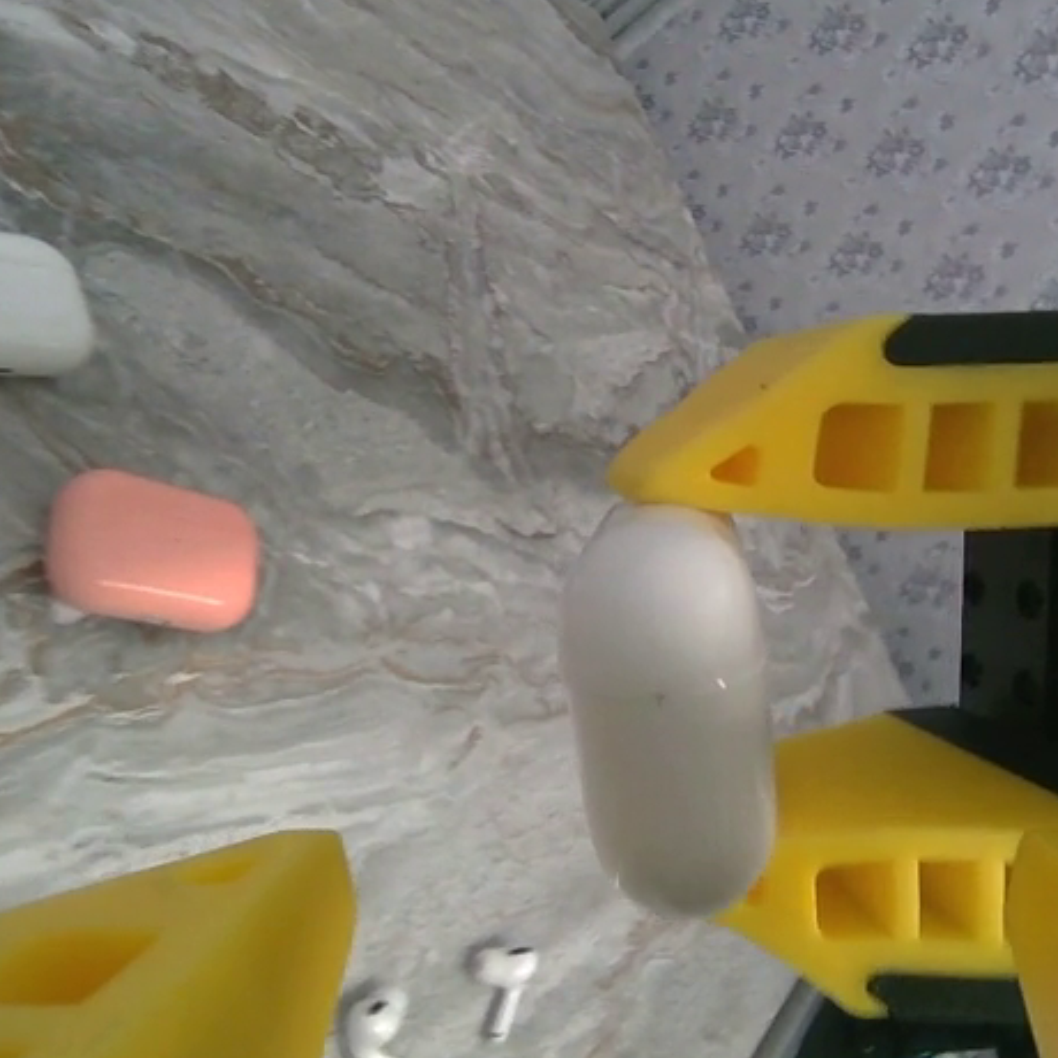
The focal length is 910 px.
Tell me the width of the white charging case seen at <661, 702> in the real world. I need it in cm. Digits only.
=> 2.0
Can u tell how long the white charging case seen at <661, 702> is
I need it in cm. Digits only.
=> 4.3
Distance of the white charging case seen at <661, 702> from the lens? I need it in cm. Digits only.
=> 8.6
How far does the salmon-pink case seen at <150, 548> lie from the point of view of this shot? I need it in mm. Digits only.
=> 267
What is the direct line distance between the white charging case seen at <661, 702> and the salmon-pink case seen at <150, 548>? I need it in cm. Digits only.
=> 23.7
